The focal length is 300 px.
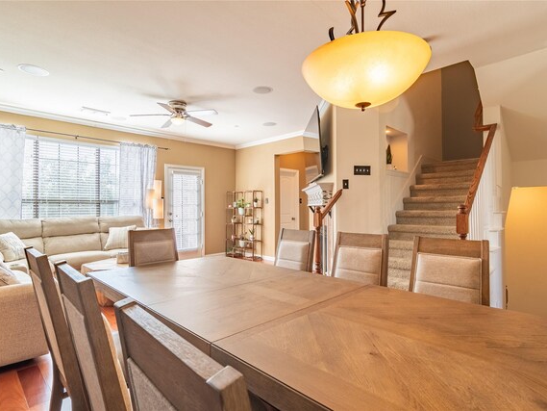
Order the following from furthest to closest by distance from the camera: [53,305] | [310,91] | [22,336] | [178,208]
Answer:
[178,208] > [310,91] > [22,336] > [53,305]

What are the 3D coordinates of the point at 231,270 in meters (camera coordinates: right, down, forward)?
(-0.28, 0.43, 1.99)

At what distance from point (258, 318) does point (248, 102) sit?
11.6ft

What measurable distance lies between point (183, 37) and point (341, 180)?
93.7 inches

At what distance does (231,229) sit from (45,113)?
4.03m

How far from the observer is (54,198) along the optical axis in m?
4.81

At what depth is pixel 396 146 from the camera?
4638 mm

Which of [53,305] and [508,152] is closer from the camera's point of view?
[53,305]

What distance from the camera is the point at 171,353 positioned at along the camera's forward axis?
1.32 feet

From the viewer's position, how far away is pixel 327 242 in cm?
373

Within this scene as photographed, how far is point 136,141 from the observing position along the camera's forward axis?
5.68 meters

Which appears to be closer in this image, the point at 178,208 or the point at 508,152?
the point at 508,152

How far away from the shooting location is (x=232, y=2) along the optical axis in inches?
82.0

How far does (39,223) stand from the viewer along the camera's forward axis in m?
4.47

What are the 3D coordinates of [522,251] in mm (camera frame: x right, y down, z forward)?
(4085, 756, 4946)

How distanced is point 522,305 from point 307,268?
4.98 m

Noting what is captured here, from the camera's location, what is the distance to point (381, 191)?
3.85 meters

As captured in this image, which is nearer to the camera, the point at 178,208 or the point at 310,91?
the point at 310,91

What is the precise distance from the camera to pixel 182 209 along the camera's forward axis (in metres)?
6.31

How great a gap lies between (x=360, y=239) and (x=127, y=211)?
475 cm

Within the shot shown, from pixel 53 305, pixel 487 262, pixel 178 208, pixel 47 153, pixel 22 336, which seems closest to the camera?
pixel 53 305

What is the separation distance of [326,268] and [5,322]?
2.99 m

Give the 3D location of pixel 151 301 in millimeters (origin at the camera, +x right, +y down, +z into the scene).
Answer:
(-555, 437, 1362)
